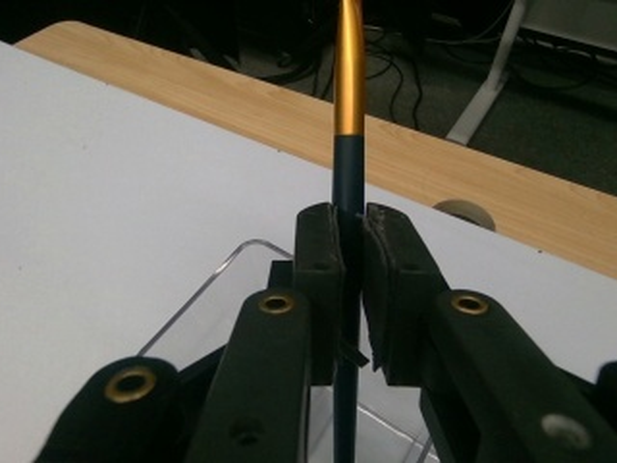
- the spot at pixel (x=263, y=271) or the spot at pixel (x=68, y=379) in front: spot at pixel (x=263, y=271)
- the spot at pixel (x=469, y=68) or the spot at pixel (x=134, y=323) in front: spot at pixel (x=134, y=323)
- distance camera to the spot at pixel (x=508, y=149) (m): 1.4
